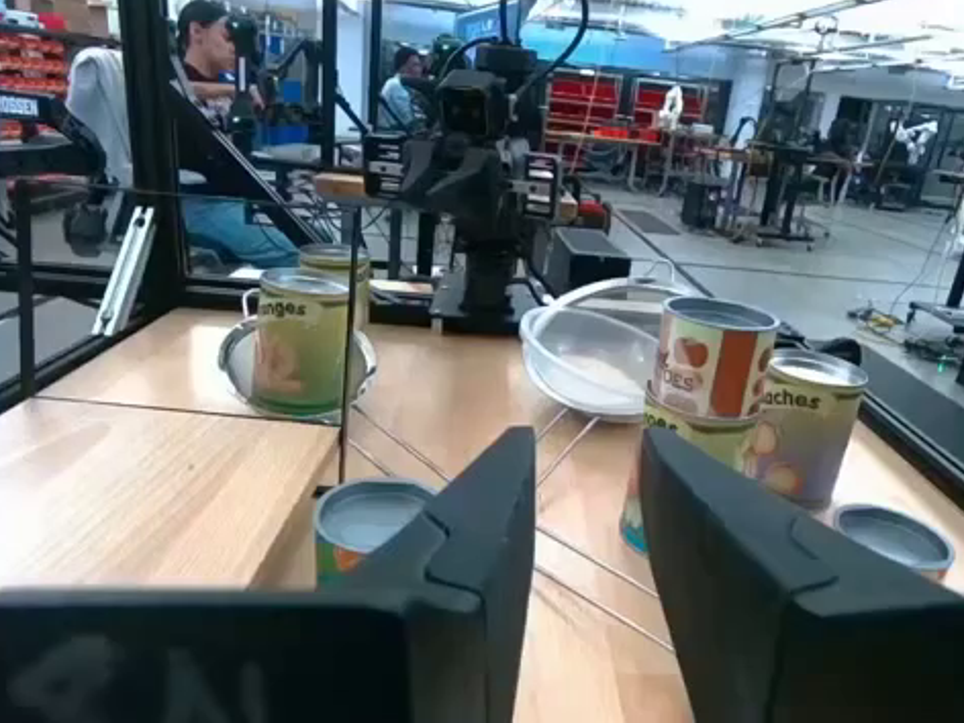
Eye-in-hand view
Question: To find the yellow-green labelled can located at (x=299, y=297) in the image after spotting the steel-topped can located at (x=717, y=333), should I look left or right?
Answer: left

Question: From the camera's view, which way should the steel-topped can located at (x=717, y=333) be slid if it is meant to get closer to the yellow-green labelled can located at (x=299, y=297) sideways: left or right?
Answer: left

